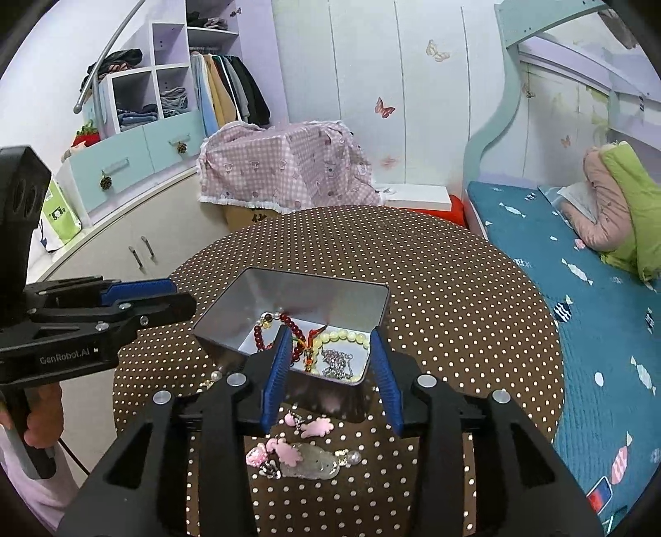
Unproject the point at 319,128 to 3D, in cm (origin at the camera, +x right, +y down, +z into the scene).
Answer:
(-5.1, -68.3, 111.2)

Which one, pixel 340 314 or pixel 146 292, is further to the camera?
pixel 340 314

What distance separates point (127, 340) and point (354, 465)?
0.17 meters

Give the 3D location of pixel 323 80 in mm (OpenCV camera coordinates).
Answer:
(-38, -1138, 1234)

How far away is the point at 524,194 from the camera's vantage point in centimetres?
112.9

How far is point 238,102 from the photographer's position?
113.8cm

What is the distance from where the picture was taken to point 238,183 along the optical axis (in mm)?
1023

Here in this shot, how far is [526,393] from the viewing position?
153mm

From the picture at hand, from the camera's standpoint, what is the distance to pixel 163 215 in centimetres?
85.8

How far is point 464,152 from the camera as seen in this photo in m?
1.25

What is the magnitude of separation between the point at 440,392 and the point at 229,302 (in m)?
0.20

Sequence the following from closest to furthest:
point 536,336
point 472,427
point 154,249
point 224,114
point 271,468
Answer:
point 472,427
point 271,468
point 536,336
point 154,249
point 224,114

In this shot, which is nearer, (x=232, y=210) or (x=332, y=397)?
(x=332, y=397)

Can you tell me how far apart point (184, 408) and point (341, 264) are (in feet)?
0.96

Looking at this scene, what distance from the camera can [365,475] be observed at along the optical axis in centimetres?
13.5

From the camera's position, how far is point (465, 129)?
1.17 m

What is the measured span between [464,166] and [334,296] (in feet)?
4.85
